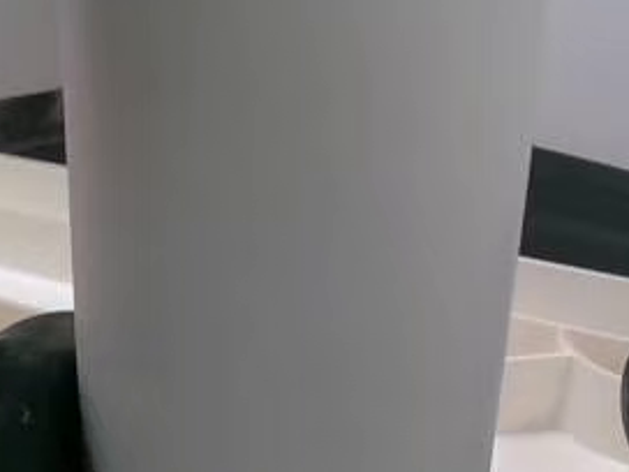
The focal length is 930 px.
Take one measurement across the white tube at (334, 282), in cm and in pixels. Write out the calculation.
True span ≈ 3.5 cm
Edge pixels: (75, 282), (512, 282)
Span in pixels = 512 - 75 = 437 px
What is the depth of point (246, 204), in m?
0.065
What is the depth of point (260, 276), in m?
0.067
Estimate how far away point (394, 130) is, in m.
0.065
